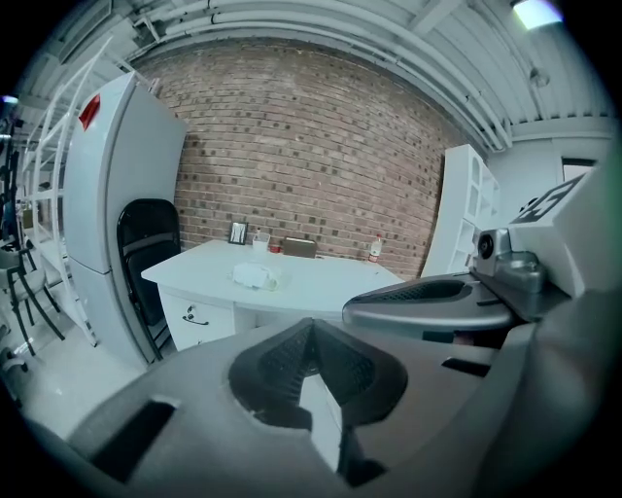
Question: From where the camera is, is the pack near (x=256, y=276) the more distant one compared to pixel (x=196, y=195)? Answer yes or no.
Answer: No

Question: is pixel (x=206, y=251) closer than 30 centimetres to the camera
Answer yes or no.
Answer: No

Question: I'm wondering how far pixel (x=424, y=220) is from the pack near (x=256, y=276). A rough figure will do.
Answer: 142 centimetres

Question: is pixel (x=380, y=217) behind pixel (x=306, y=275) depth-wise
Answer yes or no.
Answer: Yes

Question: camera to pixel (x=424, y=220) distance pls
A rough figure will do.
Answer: 112 centimetres

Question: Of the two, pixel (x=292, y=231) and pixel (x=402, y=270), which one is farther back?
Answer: Pixel (x=402, y=270)

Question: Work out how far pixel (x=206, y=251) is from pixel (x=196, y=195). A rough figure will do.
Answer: 46 centimetres

